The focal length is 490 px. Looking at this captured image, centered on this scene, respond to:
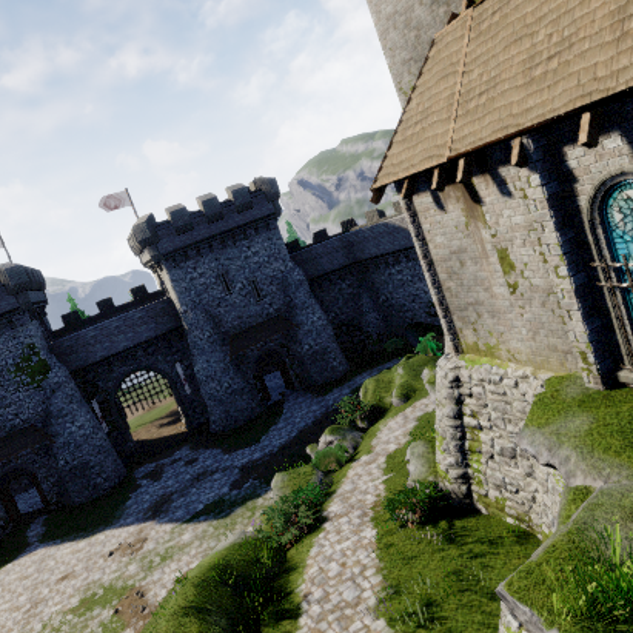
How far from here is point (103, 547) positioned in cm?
2680

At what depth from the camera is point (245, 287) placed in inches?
1541

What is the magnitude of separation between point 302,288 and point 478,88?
3018cm

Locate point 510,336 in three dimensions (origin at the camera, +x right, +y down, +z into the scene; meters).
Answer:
(4.97, 0.47, 13.25)

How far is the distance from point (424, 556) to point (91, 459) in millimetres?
27916

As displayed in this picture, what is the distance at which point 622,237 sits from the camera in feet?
31.4

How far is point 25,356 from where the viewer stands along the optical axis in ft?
109

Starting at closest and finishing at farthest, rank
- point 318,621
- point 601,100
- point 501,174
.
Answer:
point 601,100 → point 501,174 → point 318,621

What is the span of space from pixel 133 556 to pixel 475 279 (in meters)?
21.9

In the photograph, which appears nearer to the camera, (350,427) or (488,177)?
(488,177)

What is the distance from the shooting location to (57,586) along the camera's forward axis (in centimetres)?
2463

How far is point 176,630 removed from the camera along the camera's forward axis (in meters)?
13.3

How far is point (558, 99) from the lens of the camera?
8.97 meters

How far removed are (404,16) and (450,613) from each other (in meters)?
17.0

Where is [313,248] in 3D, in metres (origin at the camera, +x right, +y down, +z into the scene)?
(-0.42, -6.03, 42.80)

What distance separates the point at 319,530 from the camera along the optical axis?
17.6m

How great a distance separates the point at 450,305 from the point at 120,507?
26.5 meters

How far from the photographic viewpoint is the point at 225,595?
48.1ft

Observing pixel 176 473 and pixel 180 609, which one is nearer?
pixel 180 609

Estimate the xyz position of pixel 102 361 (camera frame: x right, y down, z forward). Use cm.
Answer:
(-1689, 342, 3776)

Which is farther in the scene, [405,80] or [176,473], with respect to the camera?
[176,473]

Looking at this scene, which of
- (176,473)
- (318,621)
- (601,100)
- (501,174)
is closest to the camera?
(601,100)

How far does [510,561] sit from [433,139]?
425 inches
